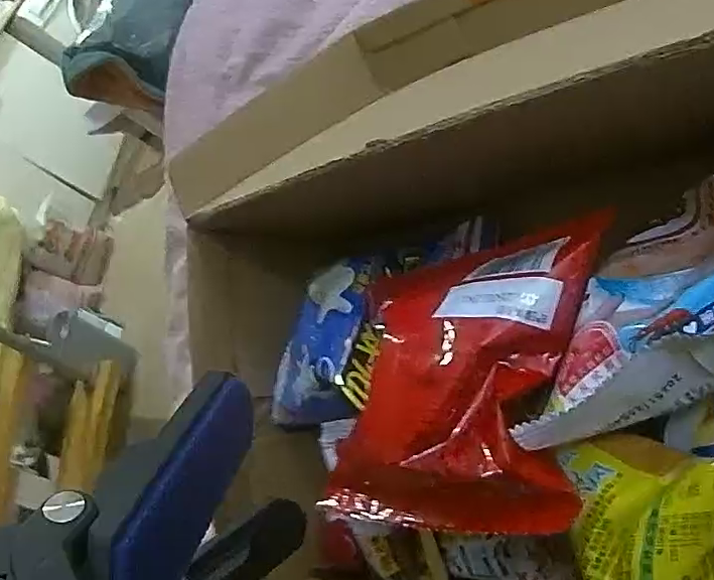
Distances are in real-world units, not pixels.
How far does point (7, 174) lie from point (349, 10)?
223.9 centimetres

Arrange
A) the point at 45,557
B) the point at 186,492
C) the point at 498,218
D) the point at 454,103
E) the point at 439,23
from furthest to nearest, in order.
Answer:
the point at 439,23, the point at 498,218, the point at 454,103, the point at 186,492, the point at 45,557

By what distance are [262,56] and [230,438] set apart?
446mm

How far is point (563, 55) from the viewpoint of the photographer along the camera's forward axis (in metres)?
0.18

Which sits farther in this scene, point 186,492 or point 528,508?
point 528,508

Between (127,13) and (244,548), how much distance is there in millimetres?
472

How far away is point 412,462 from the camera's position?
0.17 m

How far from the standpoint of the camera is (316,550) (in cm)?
29.6

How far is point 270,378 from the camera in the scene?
0.30 m

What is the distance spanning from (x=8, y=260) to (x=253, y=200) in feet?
7.01

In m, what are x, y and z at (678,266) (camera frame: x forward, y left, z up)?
(0.150, -0.085, 0.005)

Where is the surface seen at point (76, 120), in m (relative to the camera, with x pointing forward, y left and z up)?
(2.468, 1.265, 0.683)

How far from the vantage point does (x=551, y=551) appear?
21.3 cm

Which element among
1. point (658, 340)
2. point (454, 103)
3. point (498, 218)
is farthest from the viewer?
point (498, 218)

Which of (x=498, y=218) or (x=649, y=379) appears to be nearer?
(x=649, y=379)

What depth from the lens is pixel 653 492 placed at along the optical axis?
0.14 meters

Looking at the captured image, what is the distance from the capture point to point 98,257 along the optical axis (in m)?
2.27

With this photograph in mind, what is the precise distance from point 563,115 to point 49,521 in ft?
0.52

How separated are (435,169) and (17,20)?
2.76m

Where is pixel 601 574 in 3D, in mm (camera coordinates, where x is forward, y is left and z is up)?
(146, -61, -79)

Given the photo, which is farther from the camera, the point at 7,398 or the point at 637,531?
the point at 7,398

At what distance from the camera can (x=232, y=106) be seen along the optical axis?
49.3cm

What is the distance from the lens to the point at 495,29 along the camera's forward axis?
322 millimetres
